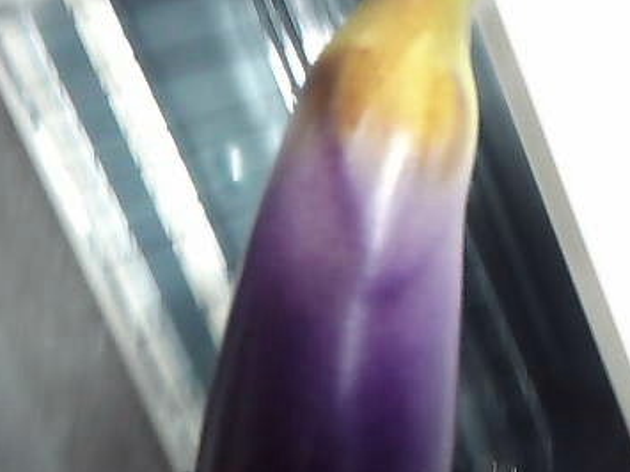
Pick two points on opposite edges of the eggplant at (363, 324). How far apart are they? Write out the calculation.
Physical span ≈ 2.8 cm
Edges: (230, 320), (458, 328)
Apparent span = √((458 - 230)² + (328 - 320)²) = 228 px
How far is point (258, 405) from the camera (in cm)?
9.0
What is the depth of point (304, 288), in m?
0.090
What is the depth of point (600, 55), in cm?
19.3
